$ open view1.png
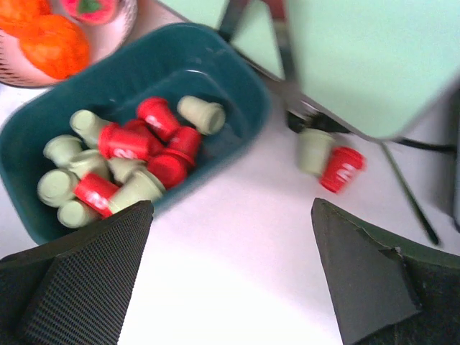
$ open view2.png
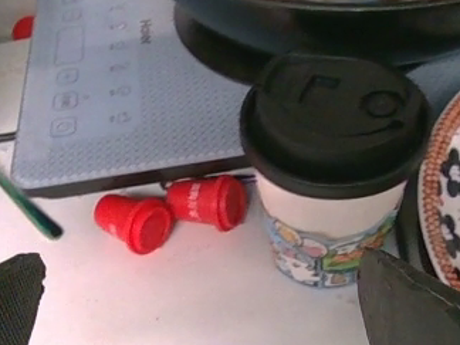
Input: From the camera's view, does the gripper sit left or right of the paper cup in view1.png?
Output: Right
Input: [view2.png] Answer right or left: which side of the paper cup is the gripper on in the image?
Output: Left
